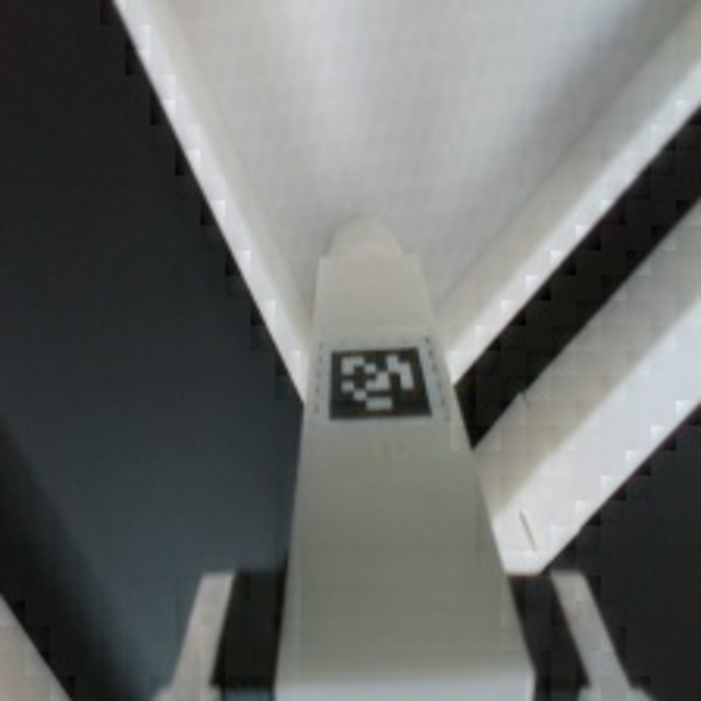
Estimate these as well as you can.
what is distance of the spot at (358, 173) to the camera
A: 179 mm B: 280 mm C: 114 mm
A
Looking at this photo, what's the depth of the spot at (170, 42)?
A: 144 mm B: 212 mm C: 67 mm D: 98 mm
A
Guess how far the spot at (433, 104) is from the lens.
A: 123 mm B: 61 mm C: 175 mm D: 87 mm
C
